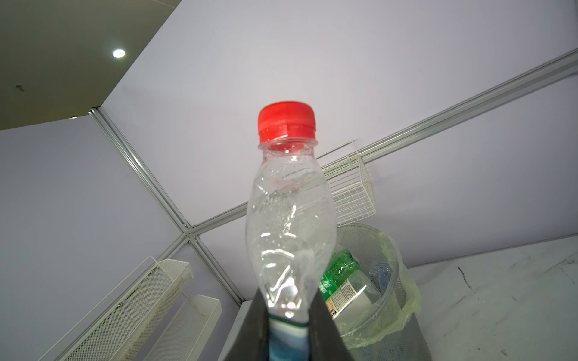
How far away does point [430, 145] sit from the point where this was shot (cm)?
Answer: Approximately 50.8 cm
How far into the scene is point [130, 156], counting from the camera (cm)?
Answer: Approximately 76.9 cm
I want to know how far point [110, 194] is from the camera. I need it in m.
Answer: Approximately 0.689 m
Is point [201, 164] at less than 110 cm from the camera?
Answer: Yes
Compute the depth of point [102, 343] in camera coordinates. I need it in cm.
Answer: Approximately 53.3 cm
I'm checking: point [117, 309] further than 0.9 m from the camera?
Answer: No
